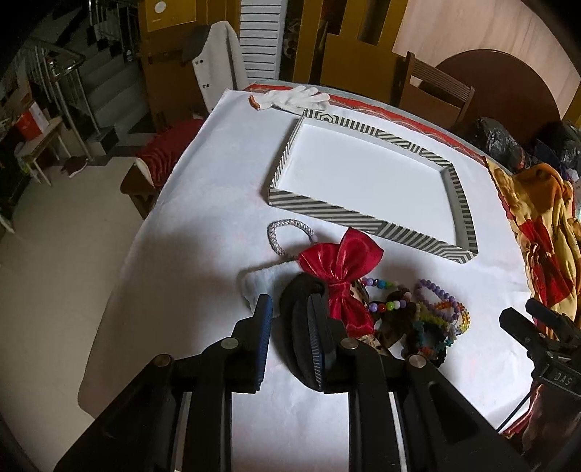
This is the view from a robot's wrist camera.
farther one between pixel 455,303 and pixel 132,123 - pixel 132,123
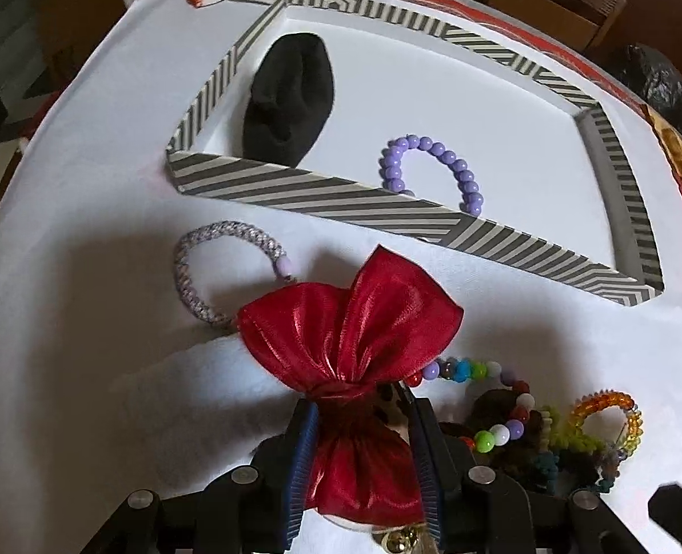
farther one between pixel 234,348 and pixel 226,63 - pixel 226,63
